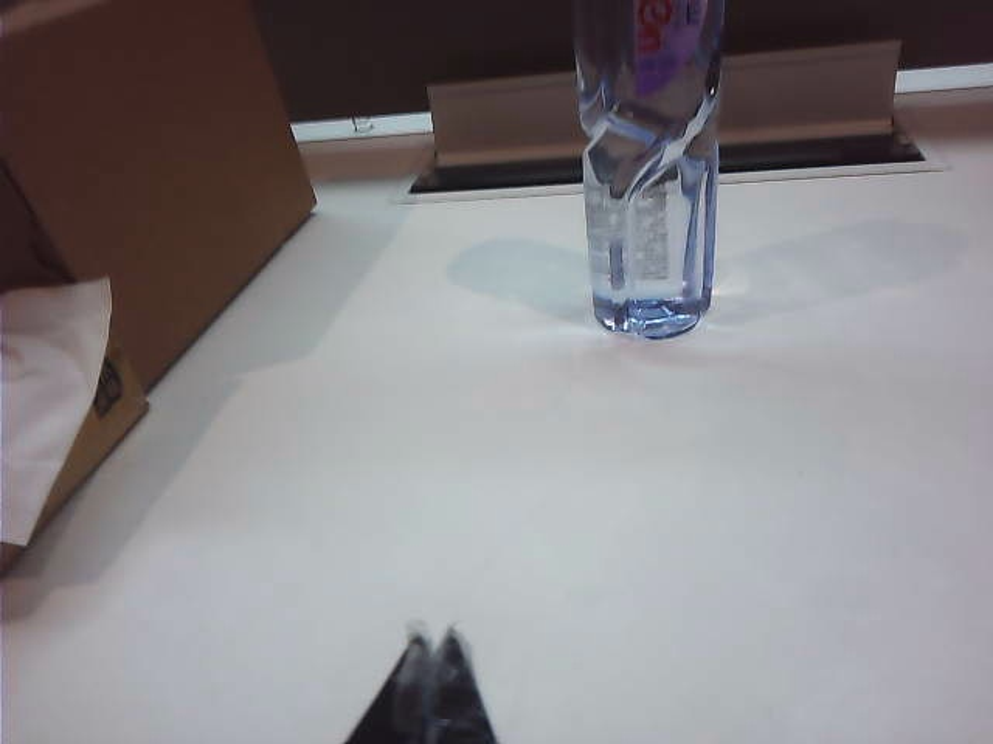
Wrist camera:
> Which side of the bottle at pixel (646, 53) do I put my fingers on to slide it closer to the gripper, right or left, in the camera view?
right
> Taking max over x of the image's centre point and the brown box at pixel (152, 177), which would be picked, the object or the centre?
the centre
> In standard image coordinates, is the x value of the brown box at pixel (152, 177) greater than half the image width?
no
